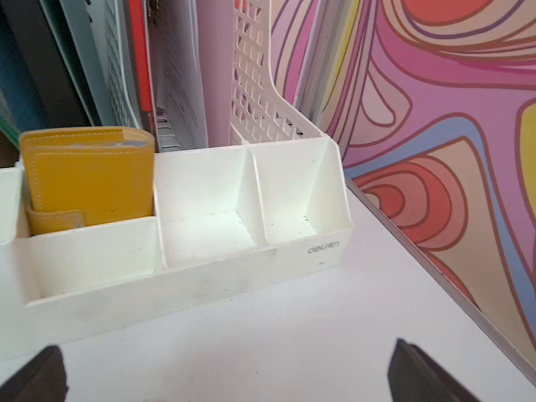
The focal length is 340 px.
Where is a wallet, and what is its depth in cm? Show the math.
Location: (88, 165)
Opposite edges: (85, 127), (94, 224)
Apparent size = √((94 - 85)² + (224 - 127)²) = 97 px
Physical size ≈ 6.0 cm
Depth = focal length × physical size / apparent size = 340 × 6.0 / 97 = 21.0 cm
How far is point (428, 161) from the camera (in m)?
0.35
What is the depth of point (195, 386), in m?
0.21
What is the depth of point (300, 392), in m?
0.22
